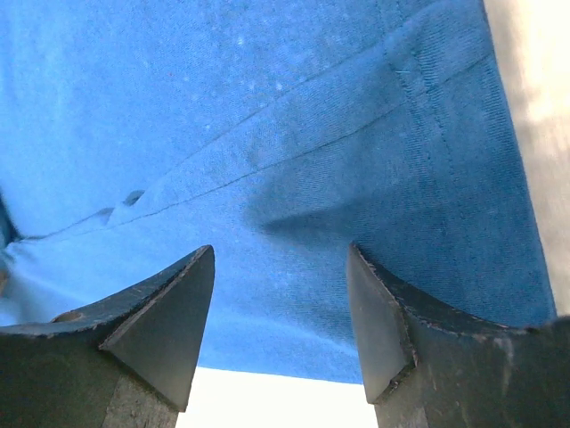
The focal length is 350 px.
Query: The spot at pixel (169, 171) or the spot at pixel (193, 92): which one is nearer the camera?
Result: spot at pixel (193, 92)
Query: Which one is closer up, the spot at pixel (370, 78) or the spot at pixel (36, 208)?
Result: spot at pixel (370, 78)
Query: Work out how far the spot at pixel (113, 69) is from the spot at pixel (36, 208). [centimeters] Number only.
Result: 17.1
Query: How long would a straight line from the spot at pixel (193, 92) to the spot at pixel (370, 78) be? [centimeters] Number only.
Result: 8.3
Query: Tell me by how much the spot at pixel (202, 386) is farther from the camera than the spot at pixel (427, 171). [centimeters] Number only.
Result: 14.3
Query: Please report the distance between the lens and the spot at pixel (113, 69). [centimeters] Number only.
Result: 17.9
Query: Give me the direct distance from the spot at pixel (202, 386) to the spot at pixel (427, 171). [centimeters] Number only.
Result: 23.4
